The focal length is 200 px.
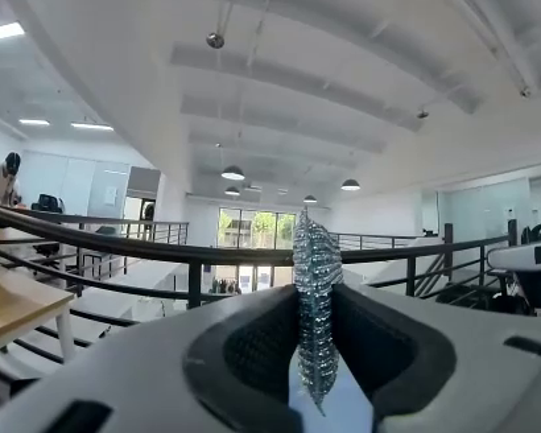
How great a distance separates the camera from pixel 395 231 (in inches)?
197.86

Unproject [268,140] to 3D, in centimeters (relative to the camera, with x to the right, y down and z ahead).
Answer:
(-9.8, -208.3, 528.1)

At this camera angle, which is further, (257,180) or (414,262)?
(257,180)

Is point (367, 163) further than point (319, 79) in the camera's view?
Yes

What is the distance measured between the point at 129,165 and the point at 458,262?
8947 millimetres

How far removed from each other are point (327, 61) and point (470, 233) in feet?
19.27

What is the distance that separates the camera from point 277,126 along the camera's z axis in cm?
453.6

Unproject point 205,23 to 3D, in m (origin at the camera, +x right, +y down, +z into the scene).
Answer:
(-1.085, -2.671, 2.083)

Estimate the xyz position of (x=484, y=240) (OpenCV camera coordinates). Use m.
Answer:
(2.487, 0.398, 1.554)

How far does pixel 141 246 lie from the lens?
89.6 centimetres

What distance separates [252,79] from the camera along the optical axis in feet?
10.41

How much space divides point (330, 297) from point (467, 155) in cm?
520.9

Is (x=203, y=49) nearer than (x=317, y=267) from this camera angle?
No

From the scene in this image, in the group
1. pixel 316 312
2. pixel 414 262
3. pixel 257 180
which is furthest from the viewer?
pixel 257 180

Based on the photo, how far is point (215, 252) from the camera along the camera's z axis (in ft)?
3.18

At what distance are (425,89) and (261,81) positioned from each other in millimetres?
3162

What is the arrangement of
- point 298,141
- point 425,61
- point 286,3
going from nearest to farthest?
point 286,3 → point 425,61 → point 298,141

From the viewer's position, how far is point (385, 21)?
1.58 m

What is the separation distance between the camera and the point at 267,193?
760.7 centimetres

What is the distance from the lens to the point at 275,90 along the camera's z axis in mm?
3483

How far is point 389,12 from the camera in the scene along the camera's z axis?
1.43 m

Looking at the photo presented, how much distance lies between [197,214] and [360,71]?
21.642ft

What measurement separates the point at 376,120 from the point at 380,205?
269.0 centimetres
